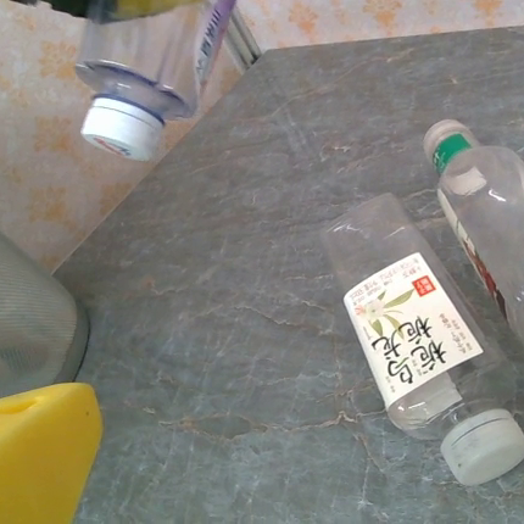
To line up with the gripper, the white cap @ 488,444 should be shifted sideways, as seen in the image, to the left.
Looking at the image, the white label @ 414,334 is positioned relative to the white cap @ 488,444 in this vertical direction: up.
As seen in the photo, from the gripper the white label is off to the right.
